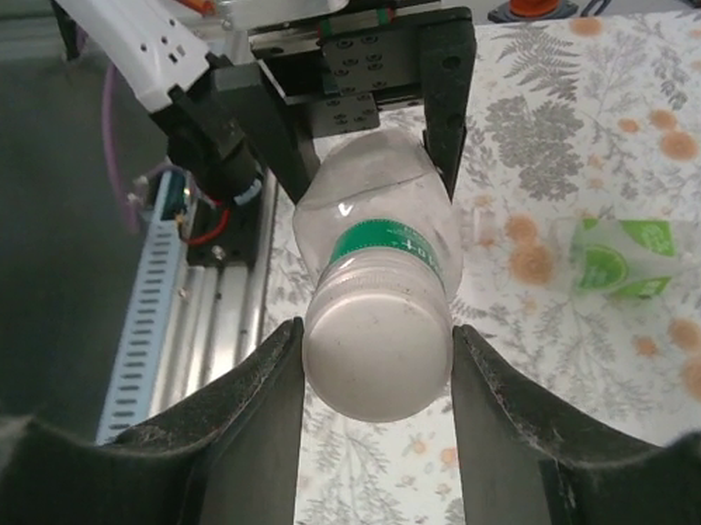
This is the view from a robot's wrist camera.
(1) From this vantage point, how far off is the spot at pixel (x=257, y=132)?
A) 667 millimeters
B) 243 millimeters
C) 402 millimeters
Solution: B)
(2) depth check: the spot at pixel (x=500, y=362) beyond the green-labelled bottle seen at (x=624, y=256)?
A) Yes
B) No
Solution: B)
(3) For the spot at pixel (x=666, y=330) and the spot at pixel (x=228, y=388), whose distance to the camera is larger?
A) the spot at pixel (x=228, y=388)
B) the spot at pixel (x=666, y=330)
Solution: B)
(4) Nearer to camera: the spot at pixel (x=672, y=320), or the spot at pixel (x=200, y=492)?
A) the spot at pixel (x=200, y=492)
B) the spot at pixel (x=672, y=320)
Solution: A)
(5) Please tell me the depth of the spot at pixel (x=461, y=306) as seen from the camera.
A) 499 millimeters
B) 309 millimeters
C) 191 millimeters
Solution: A)
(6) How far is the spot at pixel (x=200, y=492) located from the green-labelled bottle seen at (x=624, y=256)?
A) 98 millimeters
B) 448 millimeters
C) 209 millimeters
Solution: B)
